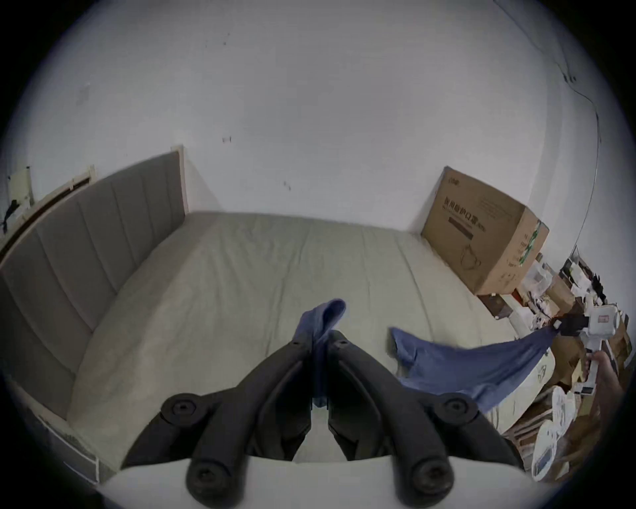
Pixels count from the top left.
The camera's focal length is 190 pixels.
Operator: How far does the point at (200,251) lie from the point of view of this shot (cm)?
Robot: Approximately 64.2 centimetres.
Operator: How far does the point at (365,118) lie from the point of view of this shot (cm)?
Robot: Somewhere near 76.0 centimetres.
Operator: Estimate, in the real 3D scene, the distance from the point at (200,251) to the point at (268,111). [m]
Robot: Approximately 0.705 metres.
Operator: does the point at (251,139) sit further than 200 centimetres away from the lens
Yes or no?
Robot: no
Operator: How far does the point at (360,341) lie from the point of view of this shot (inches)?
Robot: It's 18.0 inches away.
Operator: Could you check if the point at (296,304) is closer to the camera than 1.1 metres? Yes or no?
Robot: yes
